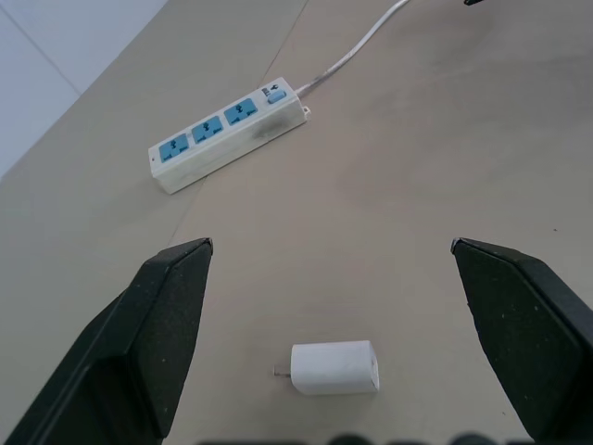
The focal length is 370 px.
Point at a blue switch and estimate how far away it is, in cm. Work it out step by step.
Position in the image: (176, 146)
Opposite edges: (160, 154), (188, 140)
Span in pixels = √((188 − 160)² + (154 − 140)²) = 31 px
True span ≈ 3.2 cm
Distance from the camera = focal length × true span / span in pixels = 370 × 3.2 / 31 = 38.2 cm
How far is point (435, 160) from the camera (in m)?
0.29
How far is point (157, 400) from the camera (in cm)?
6.6
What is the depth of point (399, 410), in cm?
19.9
